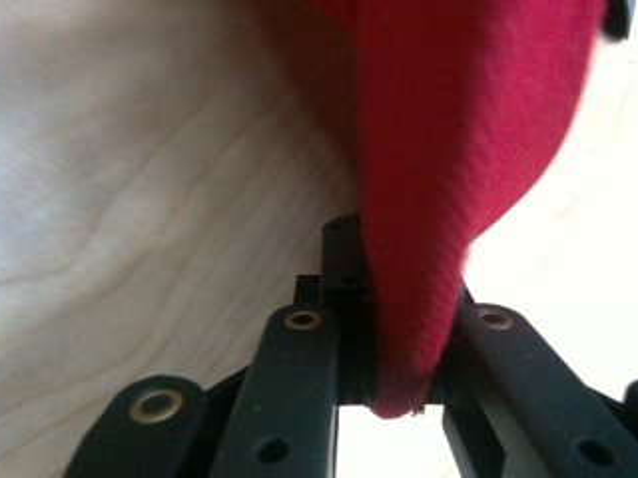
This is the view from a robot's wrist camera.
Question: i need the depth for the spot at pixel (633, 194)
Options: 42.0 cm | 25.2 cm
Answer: 25.2 cm

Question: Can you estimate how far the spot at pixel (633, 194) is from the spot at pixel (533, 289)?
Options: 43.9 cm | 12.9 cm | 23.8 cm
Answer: 12.9 cm

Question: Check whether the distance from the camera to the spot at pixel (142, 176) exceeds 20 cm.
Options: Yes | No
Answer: No

